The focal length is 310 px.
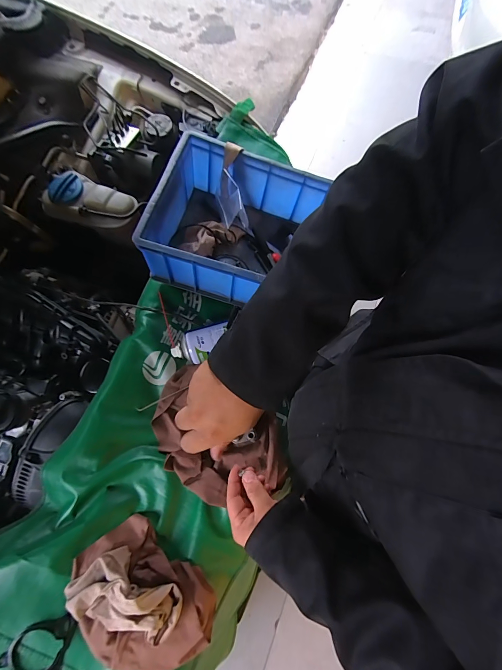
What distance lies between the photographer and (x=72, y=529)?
0.480 metres

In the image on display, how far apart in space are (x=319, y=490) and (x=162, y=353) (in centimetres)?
36.1

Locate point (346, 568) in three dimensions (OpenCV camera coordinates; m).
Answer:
(0.102, 0.249, 0.317)

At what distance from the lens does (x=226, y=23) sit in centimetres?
204.1

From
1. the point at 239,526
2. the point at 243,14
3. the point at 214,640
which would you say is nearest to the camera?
the point at 239,526

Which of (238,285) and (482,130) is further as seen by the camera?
(238,285)

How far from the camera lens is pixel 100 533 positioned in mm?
486

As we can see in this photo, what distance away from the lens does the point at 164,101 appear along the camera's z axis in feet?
2.709

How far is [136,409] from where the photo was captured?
55.8 cm

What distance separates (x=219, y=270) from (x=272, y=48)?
7.197 ft

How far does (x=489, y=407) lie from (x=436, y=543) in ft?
0.321

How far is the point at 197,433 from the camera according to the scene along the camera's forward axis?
305 mm

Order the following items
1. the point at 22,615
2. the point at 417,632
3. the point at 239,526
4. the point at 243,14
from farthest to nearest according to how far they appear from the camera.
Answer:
1. the point at 243,14
2. the point at 22,615
3. the point at 239,526
4. the point at 417,632

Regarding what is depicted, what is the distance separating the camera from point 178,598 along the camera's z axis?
444mm

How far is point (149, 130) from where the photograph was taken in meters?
0.768

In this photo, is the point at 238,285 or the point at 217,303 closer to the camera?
the point at 238,285

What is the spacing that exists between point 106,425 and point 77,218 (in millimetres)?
476

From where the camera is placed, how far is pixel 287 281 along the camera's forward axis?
0.281 meters

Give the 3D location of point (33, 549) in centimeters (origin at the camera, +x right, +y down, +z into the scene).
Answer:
(-32.3, 32.0, 46.0)

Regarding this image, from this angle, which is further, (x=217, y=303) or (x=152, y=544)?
(x=217, y=303)

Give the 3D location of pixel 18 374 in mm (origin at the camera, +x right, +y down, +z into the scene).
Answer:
(-465, 82, 636)

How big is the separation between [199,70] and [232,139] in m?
1.766

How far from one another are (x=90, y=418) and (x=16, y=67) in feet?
2.772
